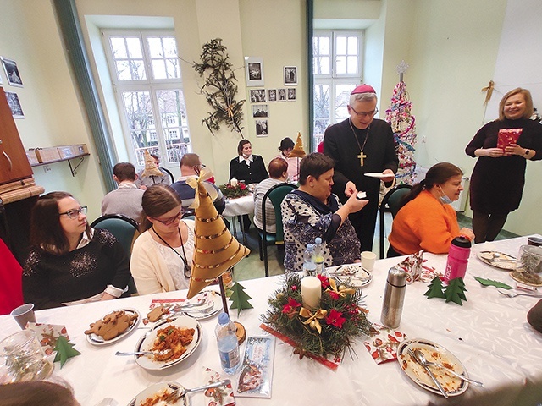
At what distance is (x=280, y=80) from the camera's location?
4387 mm

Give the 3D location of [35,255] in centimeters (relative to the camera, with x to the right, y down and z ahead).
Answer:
(-124, 27, 127)

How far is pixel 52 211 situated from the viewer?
4.11 feet

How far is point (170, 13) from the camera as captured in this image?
12.5 feet

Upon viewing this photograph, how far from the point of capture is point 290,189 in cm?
221

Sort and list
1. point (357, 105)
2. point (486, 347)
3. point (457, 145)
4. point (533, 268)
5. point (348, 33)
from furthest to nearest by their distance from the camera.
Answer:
point (348, 33)
point (457, 145)
point (357, 105)
point (533, 268)
point (486, 347)

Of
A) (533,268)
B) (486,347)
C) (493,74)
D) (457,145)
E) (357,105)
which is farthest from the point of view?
(457,145)

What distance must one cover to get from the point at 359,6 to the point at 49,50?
498 cm

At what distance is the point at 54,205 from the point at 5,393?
1.13m

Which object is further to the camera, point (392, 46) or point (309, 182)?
point (392, 46)

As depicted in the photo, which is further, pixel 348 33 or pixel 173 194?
pixel 348 33

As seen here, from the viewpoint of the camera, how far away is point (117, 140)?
4.39 meters

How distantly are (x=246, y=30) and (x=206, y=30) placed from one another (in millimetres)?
675

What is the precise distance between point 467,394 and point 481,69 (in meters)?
4.26

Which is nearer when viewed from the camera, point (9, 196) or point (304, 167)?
point (304, 167)

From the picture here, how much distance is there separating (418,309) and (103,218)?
6.16ft

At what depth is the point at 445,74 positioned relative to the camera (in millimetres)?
3875

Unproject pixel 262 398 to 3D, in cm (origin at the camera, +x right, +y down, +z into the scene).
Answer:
(-3, 58, 71)

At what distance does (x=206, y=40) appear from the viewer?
3871 mm

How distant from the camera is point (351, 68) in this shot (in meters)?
5.06

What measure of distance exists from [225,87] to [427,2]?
11.8ft

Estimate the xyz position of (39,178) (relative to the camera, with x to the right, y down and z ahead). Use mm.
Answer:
(-2960, -308, 3102)

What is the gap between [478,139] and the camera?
2.34m
